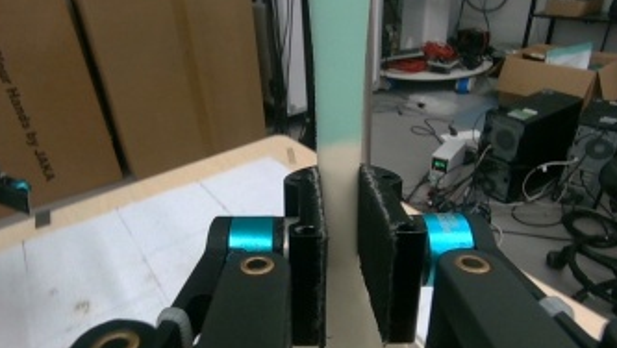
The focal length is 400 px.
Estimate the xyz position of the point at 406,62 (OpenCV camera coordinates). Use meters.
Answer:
(0.729, -0.834, 3.044)

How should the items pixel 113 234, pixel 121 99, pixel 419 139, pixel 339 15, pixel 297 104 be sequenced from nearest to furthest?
pixel 339 15 < pixel 113 234 < pixel 121 99 < pixel 297 104 < pixel 419 139

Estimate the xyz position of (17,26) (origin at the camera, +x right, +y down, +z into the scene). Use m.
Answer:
(-1.138, -0.577, 1.551)

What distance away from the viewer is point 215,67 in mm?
2014

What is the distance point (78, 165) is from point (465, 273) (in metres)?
2.12

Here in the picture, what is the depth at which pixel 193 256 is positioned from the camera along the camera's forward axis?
48.7 centimetres

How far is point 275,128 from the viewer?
245.1 centimetres

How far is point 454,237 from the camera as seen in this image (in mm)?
74

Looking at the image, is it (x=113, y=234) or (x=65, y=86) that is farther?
(x=65, y=86)

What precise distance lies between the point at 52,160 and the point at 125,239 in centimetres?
156.7

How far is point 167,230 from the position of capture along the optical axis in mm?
536

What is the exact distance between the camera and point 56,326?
15.70 inches

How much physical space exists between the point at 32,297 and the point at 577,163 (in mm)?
1711

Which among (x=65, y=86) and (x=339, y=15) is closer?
(x=339, y=15)

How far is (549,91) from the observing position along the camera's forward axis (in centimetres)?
173.9

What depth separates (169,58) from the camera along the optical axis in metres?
1.86

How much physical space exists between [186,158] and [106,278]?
169.1 cm
